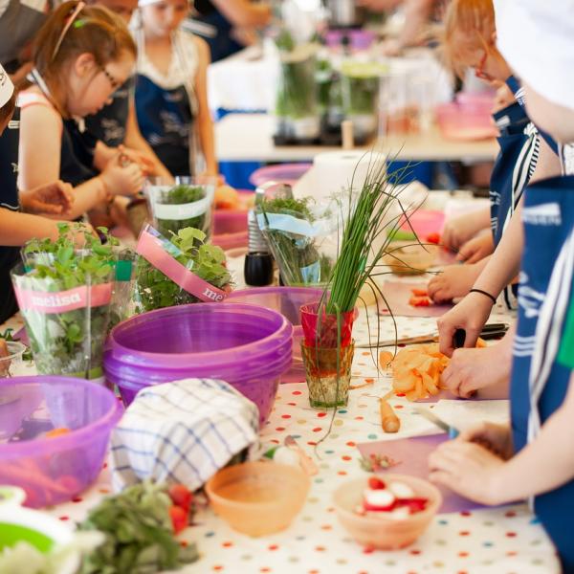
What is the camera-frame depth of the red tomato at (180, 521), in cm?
167.9
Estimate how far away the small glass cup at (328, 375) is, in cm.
201.5
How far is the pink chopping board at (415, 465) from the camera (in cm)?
187.1
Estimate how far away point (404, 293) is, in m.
2.524
